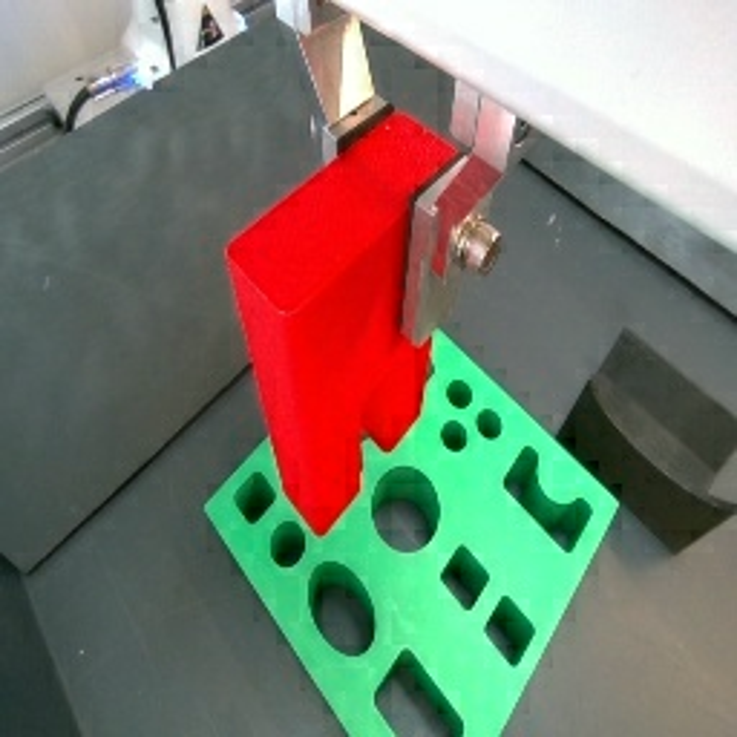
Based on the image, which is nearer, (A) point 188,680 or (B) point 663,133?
(B) point 663,133

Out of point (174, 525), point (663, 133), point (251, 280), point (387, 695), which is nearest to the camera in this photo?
point (663, 133)

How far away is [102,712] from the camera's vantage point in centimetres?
33.3

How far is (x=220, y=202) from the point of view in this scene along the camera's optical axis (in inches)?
22.26

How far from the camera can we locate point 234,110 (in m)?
0.651

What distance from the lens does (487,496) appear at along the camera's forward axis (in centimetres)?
35.2

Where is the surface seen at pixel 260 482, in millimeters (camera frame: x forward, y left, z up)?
(370, 81, -68)

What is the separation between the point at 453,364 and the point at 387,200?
11.56 inches

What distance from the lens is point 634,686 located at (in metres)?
0.339

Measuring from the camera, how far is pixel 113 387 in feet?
1.475

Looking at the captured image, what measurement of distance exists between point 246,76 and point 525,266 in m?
0.474

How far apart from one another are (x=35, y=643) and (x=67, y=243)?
348mm

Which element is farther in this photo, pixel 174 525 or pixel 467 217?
pixel 174 525

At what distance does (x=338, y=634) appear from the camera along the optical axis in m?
0.352

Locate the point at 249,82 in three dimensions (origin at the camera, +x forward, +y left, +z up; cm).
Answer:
(68.3, 16.9, 33.1)

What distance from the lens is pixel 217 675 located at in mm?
344

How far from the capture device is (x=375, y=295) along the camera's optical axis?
128 mm

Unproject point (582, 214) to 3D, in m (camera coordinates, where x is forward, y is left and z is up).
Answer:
(0.561, -0.280, 0.148)

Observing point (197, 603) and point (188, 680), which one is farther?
point (197, 603)

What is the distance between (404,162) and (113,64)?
88.7 centimetres

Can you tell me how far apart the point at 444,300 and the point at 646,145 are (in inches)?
3.21

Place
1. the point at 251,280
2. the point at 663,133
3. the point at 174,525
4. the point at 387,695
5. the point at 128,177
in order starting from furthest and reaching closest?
1. the point at 128,177
2. the point at 174,525
3. the point at 387,695
4. the point at 251,280
5. the point at 663,133

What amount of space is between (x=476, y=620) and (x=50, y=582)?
0.345m
